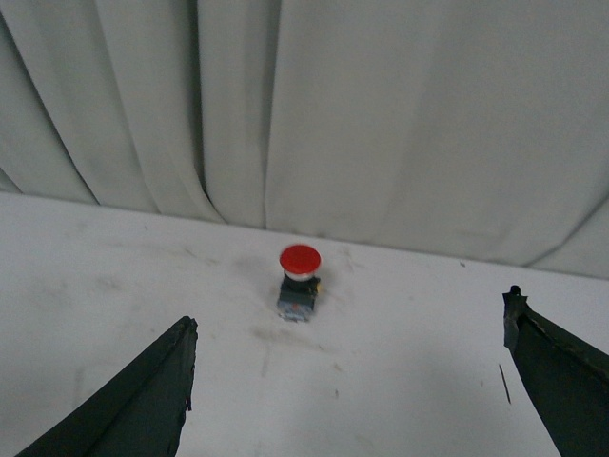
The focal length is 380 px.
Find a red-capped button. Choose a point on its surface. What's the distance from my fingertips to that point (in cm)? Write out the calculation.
Where the fingertips would meet: pixel (334, 318), depth ~ 10.0 cm
Red-capped button: pixel (299, 259), depth ~ 35.2 cm
Forward = object depth - fingertip depth = 35.2 - 10.0 = 25.2 cm
Right of the fingertips ~ -1.3 cm
Down from the fingertips ~ 0.2 cm
Straight-line distance = sqrt(forward**2 + right**2 + down**2) = sqrt(25.2**2 + (-1.3)**2 + 0.2**2) = 25.2 cm
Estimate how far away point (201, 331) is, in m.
0.372
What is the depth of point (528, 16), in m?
0.276
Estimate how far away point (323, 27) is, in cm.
29.6
